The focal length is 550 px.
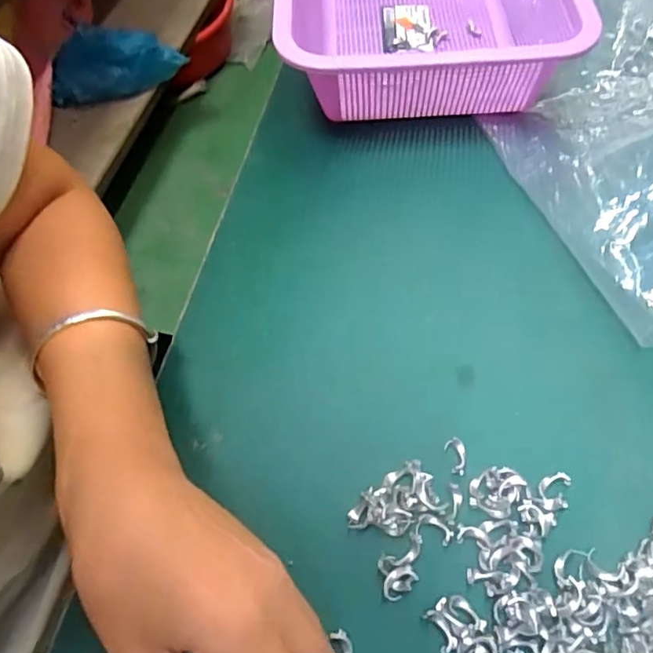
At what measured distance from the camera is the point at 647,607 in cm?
25.8

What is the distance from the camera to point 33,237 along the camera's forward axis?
0.291 metres

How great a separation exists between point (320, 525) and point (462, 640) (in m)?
0.084

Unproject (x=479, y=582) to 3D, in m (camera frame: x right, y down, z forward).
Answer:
(0.075, 0.122, 0.271)

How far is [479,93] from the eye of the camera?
1.260ft

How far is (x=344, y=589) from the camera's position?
0.280m

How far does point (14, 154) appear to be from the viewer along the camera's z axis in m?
0.285

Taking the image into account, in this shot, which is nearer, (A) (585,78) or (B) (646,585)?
(B) (646,585)

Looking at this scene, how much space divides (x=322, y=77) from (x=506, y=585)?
0.312 metres

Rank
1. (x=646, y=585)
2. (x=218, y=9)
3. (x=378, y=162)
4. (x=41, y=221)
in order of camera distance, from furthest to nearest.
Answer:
1. (x=218, y=9)
2. (x=378, y=162)
3. (x=41, y=221)
4. (x=646, y=585)

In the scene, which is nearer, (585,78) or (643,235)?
(643,235)

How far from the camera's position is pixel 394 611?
273mm

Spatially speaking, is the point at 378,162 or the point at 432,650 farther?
the point at 378,162

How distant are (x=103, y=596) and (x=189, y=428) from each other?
0.116 metres

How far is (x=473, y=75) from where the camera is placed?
0.363 metres

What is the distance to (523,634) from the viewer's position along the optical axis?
0.852 ft

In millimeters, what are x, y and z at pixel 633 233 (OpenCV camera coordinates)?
(188, -57, 317)

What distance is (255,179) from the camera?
0.413 metres

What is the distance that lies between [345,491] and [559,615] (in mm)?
115

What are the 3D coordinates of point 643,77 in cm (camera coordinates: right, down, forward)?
(25.4, -20.0, 40.3)

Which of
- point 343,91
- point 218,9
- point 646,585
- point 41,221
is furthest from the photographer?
point 218,9

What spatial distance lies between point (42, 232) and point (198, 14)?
1323 mm

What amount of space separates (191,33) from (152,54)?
312 millimetres
